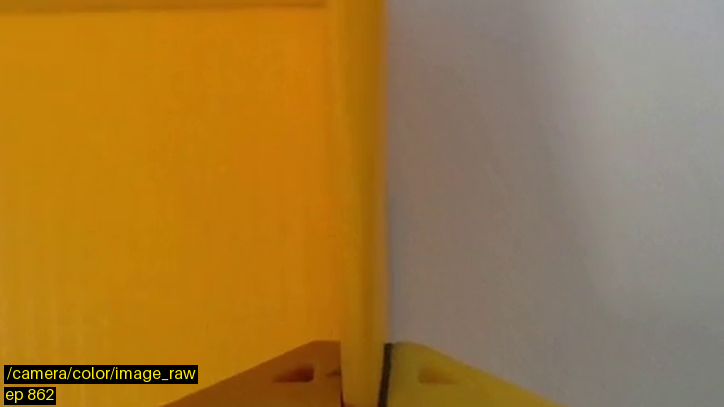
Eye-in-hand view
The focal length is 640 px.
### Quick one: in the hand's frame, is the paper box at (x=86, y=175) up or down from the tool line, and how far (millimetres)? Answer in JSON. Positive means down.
{"down_mm": -15}

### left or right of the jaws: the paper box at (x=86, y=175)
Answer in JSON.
{"answer": "left"}

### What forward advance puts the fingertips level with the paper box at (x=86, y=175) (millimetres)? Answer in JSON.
{"answer_mm": 36}

